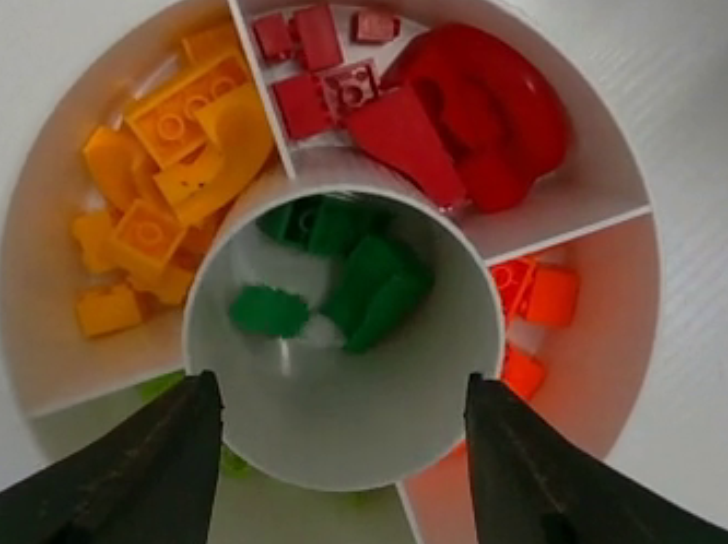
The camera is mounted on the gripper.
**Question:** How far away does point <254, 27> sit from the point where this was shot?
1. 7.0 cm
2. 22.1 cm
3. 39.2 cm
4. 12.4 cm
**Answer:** 2

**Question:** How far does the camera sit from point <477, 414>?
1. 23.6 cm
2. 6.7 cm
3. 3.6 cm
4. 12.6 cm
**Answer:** 4

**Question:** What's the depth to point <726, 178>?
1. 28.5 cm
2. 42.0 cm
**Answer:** 1

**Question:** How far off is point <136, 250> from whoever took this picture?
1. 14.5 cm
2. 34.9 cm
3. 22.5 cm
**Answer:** 3

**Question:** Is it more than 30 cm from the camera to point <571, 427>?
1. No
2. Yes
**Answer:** 1

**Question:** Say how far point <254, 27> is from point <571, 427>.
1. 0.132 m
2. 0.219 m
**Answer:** 1

